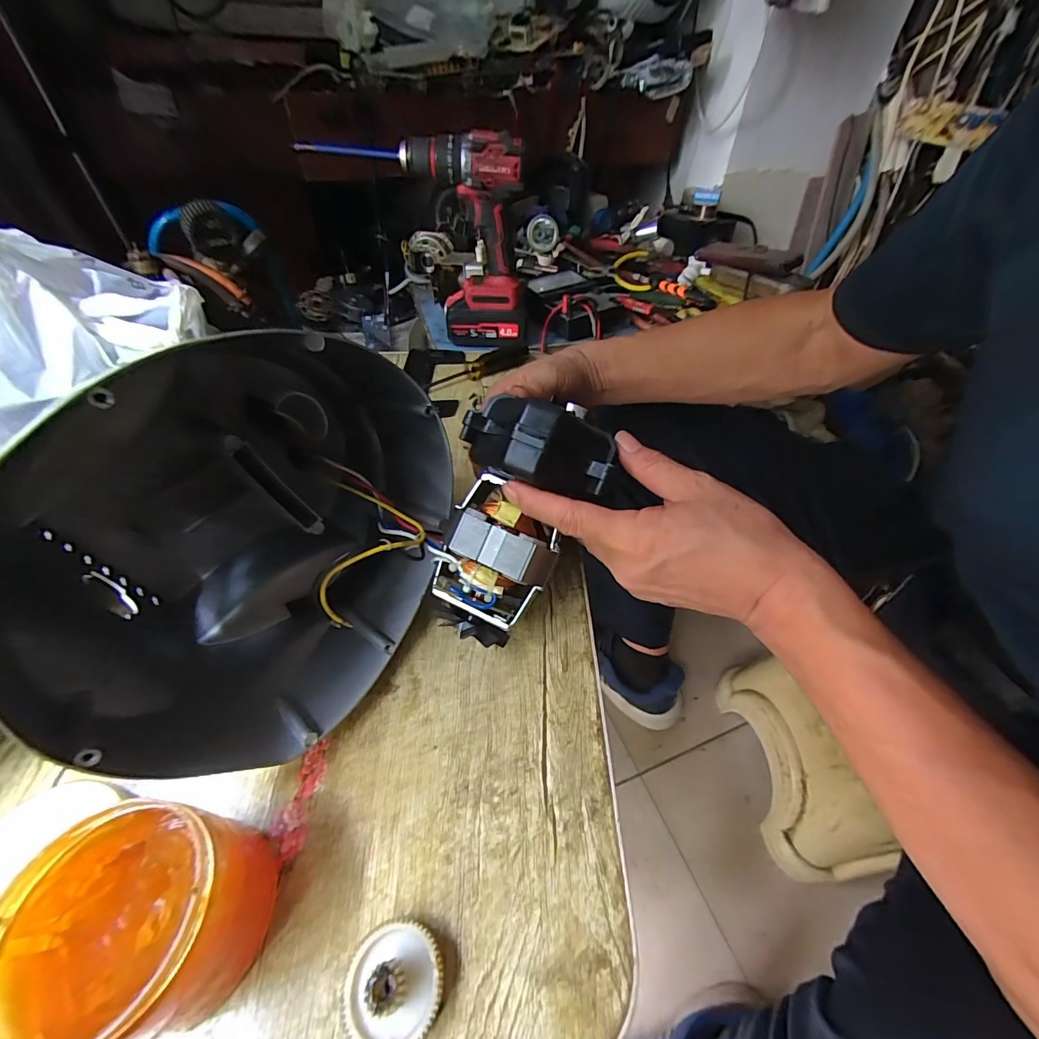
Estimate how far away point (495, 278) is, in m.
0.562
